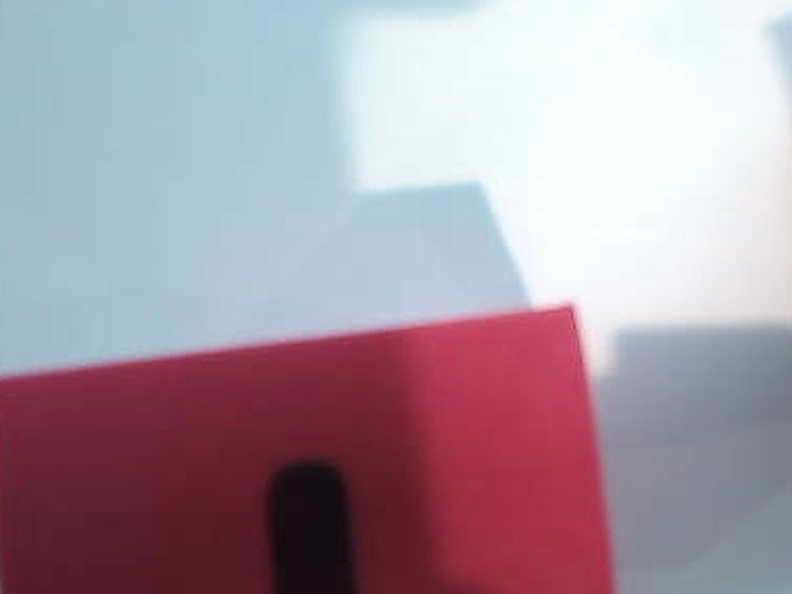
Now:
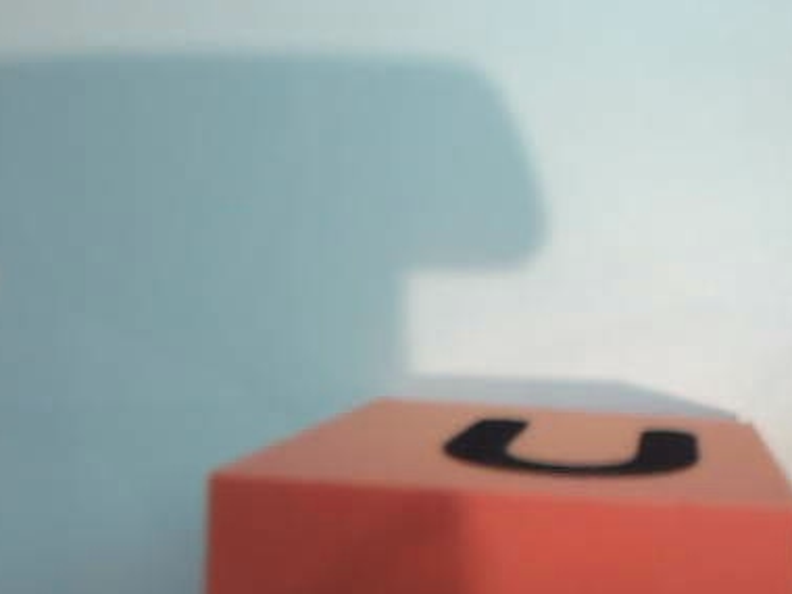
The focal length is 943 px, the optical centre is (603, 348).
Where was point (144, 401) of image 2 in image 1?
out of view
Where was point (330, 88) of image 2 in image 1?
out of view
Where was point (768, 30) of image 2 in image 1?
out of view
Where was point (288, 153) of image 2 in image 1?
out of view
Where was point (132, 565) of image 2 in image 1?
out of view
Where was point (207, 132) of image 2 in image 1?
out of view
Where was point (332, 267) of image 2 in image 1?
out of view
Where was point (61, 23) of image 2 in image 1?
out of view
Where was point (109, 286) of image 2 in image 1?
out of view
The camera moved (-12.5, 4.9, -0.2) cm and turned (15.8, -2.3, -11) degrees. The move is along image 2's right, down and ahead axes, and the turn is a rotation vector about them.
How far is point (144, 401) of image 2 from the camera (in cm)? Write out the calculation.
In image 1: out of view, so can't triangulate
Estimated depth ≈ 13.1 cm
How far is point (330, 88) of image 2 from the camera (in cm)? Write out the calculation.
In image 1: out of view, so can't triangulate
Estimated depth ≈ 13.0 cm
